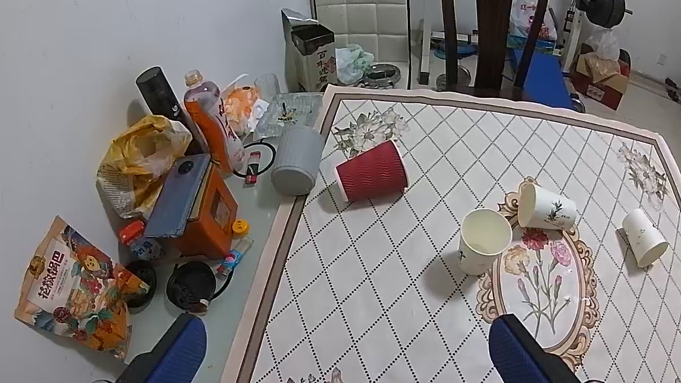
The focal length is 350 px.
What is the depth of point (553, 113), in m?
0.700
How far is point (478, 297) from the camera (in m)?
0.484
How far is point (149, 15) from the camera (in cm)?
51.6
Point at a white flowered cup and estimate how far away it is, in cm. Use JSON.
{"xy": [540, 207], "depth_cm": 48.7}
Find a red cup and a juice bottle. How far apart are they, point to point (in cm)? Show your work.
Red cup: at (375, 172), depth ≈ 55.9 cm
Juice bottle: at (203, 101), depth ≈ 54.8 cm
Difference across the image ≈ 32.5 cm
Depth difference = 55.9 - 54.8 = 1.1 cm
Distance = sqrt(difference across the image^2 + depth difference^2) = sqrt(32.5^2 + 1.1^2) = 32.5 cm
